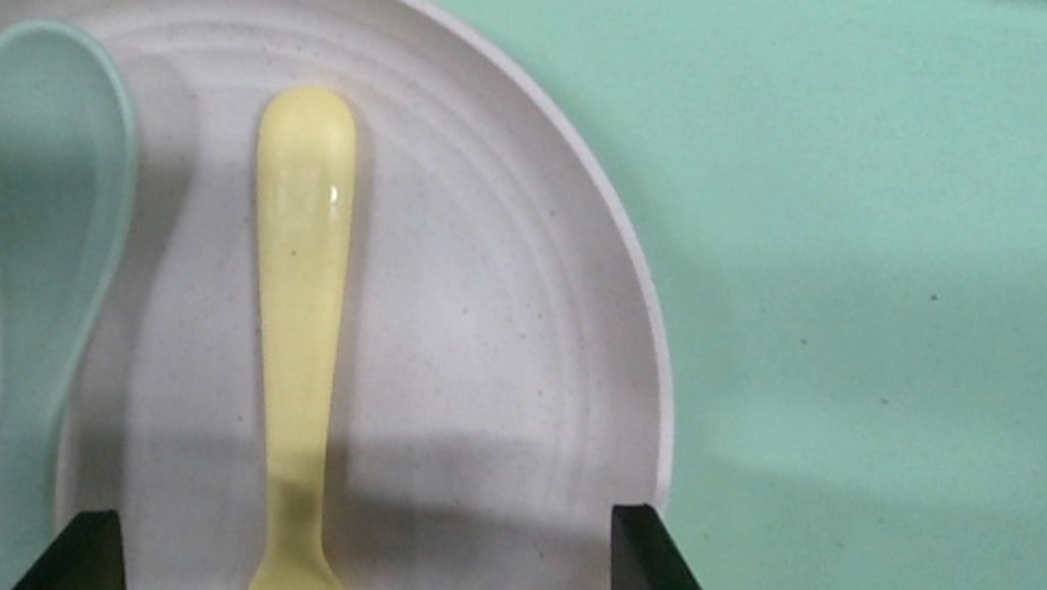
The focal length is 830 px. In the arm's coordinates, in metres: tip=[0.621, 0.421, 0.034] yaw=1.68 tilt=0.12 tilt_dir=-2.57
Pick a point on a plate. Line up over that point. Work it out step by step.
Plate: at (526, 344)
Spot straight below the gripper: (383, 474)
Error right in the picture ≈ 0.034 m
Error up in the picture ≈ 0.031 m
Picture right, in the arm's axes = (cos(yaw), sin(yaw)) = (cos(1.68), sin(1.68)) = (-0.109, 0.994)
Picture up, in the arm's axes = (-sin(yaw), cos(yaw)) = (-0.994, -0.109)
Move = error right × picture right + error up × picture up = 0.034 × (-0.109, 0.994) + 0.031 × (-0.994, -0.109) = (-0.035, 0.030) m
Target = tip + move = (0.621, 0.421) + (-0.035, 0.030) = (0.586, 0.451) m
Length of the move = √((-0.035)² + 0.030²) = 0.046 m
Lined up before moving (within 0.02 m)? 0.046 ≥ 0.02, so no
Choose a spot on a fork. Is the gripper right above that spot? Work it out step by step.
Fork: at (301, 410)
Spot straight below the gripper: (383, 474)
Error right in the picture ≈ -0.017 m
Error up in the picture ≈ 0.018 m
Picture right, in the arm's axes = (cos(yaw), sin(yaw)) = (cos(1.68), sin(1.68)) = (-0.109, 0.994)
Picture up, in the arm's axes = (-sin(yaw), cos(yaw)) = (-0.994, -0.109)
Move = error right × picture right + error up × picture up = -0.017 × (-0.109, 0.994) + 0.018 × (-0.994, -0.109) = (-0.016, -0.019) m
Target = tip + move = (0.621, 0.421) + (-0.016, -0.019) = (0.605, 0.402) m
Length of the move = √((-0.016)² + (-0.019)²) = 0.025 m
Lined up (within 0.02 m)? 0.025 ≥ 0.02, so no
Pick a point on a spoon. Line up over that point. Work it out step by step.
Spoon: at (43, 258)
Spot straight below the gripper: (383, 474)
Error right in the picture ≈ -0.069 m
Error up in the picture ≈ 0.053 m
Picture right, in the arm's axes = (cos(yaw), sin(yaw)) = (cos(1.68), sin(1.68)) = (-0.109, 0.994)
Picture up, in the arm's axes = (-sin(yaw), cos(yaw)) = (-0.994, -0.109)
Move = error right × picture right + error up × picture up = -0.069 × (-0.109, 0.994) + 0.053 × (-0.994, -0.109) = (-0.045, -0.074) m
Target = tip + move = (0.621, 0.421) + (-0.045, -0.074) = (0.576, 0.347) m
Length of the move = √((-0.045)² + (-0.074)²) = 0.087 m
Lined up before moving (within 0.02 m)? 0.087 ≥ 0.02, so no
